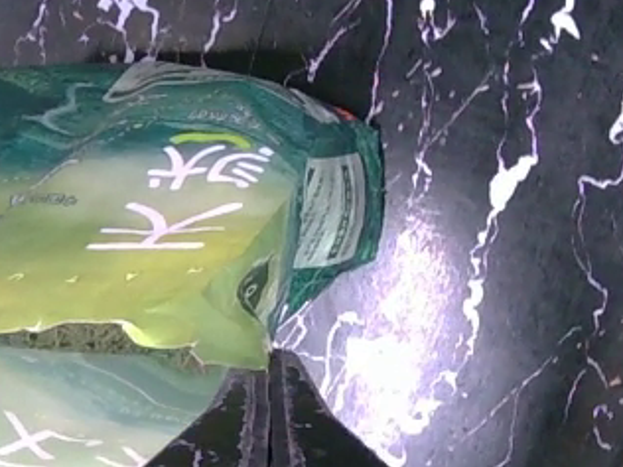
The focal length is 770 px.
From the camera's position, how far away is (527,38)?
333 mm

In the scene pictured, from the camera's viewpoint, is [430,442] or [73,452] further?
[430,442]

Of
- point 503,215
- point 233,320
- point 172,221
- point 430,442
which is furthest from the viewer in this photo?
point 430,442

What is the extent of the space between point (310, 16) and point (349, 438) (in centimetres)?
27.8

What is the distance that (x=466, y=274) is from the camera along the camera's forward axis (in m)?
0.363

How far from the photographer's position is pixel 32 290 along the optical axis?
15.0 centimetres

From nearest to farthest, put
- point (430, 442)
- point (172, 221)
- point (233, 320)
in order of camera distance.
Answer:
point (233, 320) < point (172, 221) < point (430, 442)

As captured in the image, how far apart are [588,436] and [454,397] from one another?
0.066 meters

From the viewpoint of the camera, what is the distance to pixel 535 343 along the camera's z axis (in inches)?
14.34

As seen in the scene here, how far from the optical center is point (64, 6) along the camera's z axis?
0.367 metres

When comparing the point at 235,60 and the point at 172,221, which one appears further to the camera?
the point at 235,60

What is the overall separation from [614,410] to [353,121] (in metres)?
0.183

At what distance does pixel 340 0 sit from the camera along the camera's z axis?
1.126ft

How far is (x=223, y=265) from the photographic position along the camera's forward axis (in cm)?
14.8

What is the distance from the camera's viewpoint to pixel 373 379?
384mm

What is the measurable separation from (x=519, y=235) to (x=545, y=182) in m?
0.026

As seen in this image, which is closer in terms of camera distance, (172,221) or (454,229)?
(172,221)

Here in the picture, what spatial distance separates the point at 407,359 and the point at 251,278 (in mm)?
240

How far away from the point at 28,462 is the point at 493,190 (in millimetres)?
256

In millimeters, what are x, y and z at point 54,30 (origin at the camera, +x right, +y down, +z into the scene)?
(-124, -97, 370)

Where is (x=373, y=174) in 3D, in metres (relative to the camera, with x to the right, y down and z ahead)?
(0.027, -0.026, 0.343)

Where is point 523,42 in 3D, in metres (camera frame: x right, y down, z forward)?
(0.089, -0.081, 0.334)

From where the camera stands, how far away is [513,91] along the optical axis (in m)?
0.339
